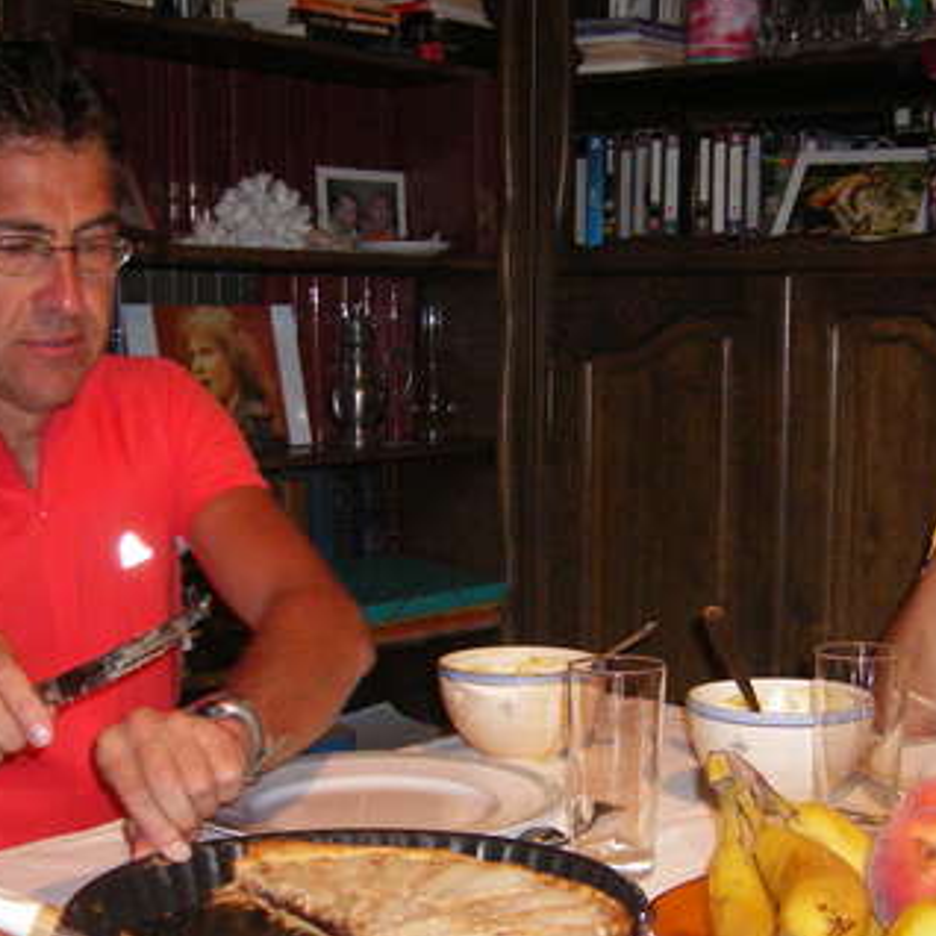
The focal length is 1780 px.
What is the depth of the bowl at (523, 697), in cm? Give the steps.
Endpoints: (438, 661), (589, 660)
Real span ≈ 11.9 cm
Apparent span = √((589 − 438)² + (661 − 660)²) = 151 px
Distance = focal length × real span / apparent span = 1780 × 11.9 / 151 = 140.3 cm
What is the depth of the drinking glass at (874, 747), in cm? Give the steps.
Endpoints: (850, 640), (873, 824)
Real span ≈ 12.5 cm
Apparent span = √((873 − 850)² + (824 − 640)²) = 185 px
Distance = focal length × real span / apparent span = 1780 × 12.5 / 185 = 120.3 cm
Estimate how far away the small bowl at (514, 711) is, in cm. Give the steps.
Endpoints: (439, 659), (590, 658)
Real span ≈ 11.9 cm
Apparent span = √((590 − 439)² + (659 − 658)²) = 151 px
Distance = focal length × real span / apparent span = 1780 × 11.9 / 151 = 140.3 cm
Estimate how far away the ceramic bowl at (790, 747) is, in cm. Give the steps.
Endpoints: (687, 732), (870, 738)
Real span ≈ 12.7 cm
Apparent span = √((870 − 687)² + (738 − 732)²) = 183 px
Distance = focal length × real span / apparent span = 1780 × 12.7 / 183 = 123.5 cm
